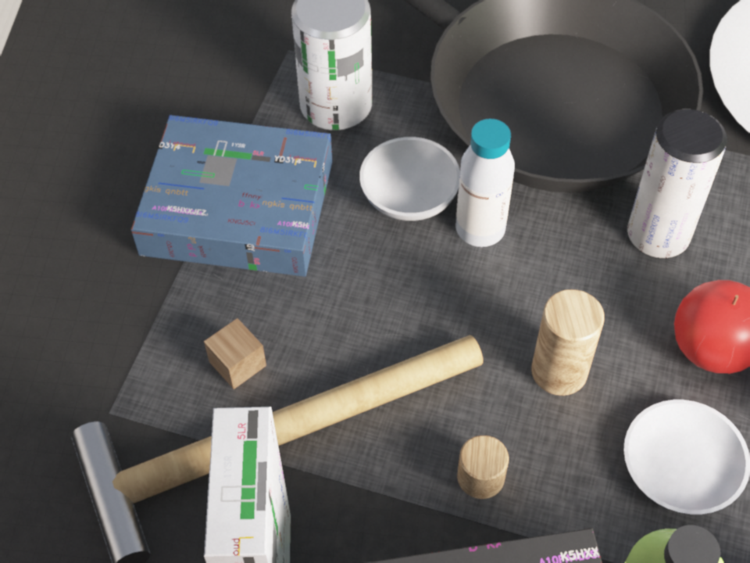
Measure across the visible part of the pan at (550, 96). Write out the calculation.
Physical size: about 23.4 cm
Endpoints: (434, 96), (701, 96)
Size in pixels = 701 - 434 = 267 px
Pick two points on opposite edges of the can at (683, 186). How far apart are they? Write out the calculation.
Physical size: about 5.2 cm
Endpoints: (643, 172), (707, 194)
Size in pixels = sqrt((707 - 643)^2 + (194 - 172)^2) = 68 px
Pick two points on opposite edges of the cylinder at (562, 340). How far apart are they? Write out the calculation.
Physical size: about 4.2 cm
Endpoints: (539, 335), (595, 349)
Size in pixels = sqrt((595 - 539)^2 + (349 - 335)^2) = 58 px
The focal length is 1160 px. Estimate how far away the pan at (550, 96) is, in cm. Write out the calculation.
Distance from the camera = focal length * physical size / size in pixels = 1160 * 23.4 / 267 = 101.7 cm
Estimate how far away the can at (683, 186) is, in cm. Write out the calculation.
Distance from the camera = focal length * physical size / size in pixels = 1160 * 5.2 / 68 = 88.7 cm
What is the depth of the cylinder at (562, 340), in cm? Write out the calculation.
Distance from the camera = focal length * physical size / size in pixels = 1160 * 4.2 / 58 = 84.0 cm
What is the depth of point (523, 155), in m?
1.03
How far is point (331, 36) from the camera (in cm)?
95.5
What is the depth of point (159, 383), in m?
0.91
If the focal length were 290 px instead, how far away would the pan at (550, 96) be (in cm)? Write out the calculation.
Distance from the camera = focal length * physical size / size in pixels = 290 * 23.4 / 267 = 25.4 cm
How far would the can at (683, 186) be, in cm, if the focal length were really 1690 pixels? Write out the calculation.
Distance from the camera = focal length * physical size / size in pixels = 1690 * 5.2 / 68 = 129.2 cm
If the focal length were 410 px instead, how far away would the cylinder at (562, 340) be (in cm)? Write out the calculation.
Distance from the camera = focal length * physical size / size in pixels = 410 * 4.2 / 58 = 29.7 cm
